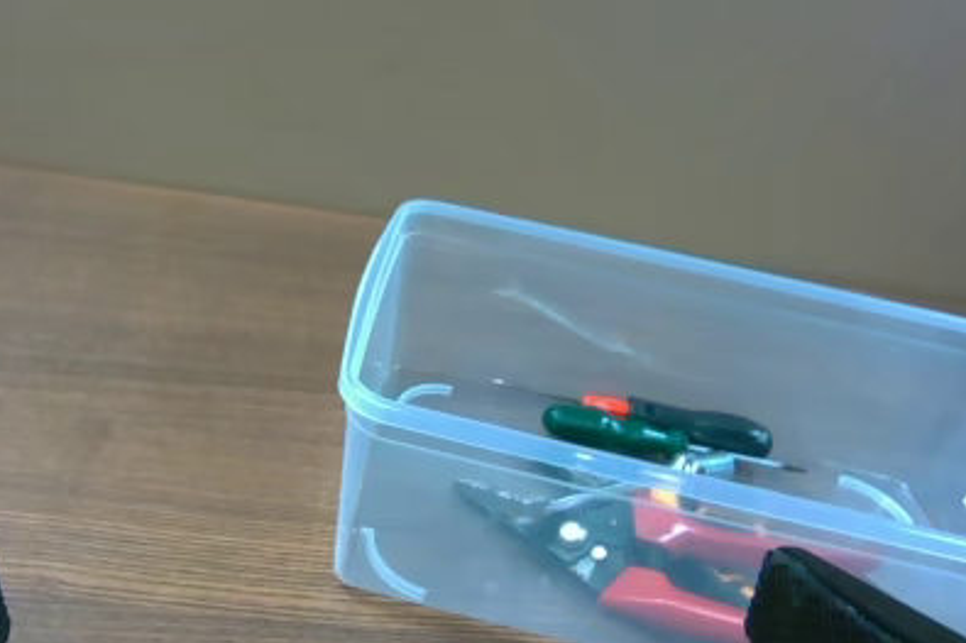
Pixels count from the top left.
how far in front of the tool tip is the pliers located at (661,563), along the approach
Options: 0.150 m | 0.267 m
0.150 m

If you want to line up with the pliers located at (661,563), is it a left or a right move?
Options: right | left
right

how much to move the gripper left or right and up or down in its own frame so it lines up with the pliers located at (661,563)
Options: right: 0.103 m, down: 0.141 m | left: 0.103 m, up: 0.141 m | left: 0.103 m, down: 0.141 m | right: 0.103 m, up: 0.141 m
right: 0.103 m, down: 0.141 m

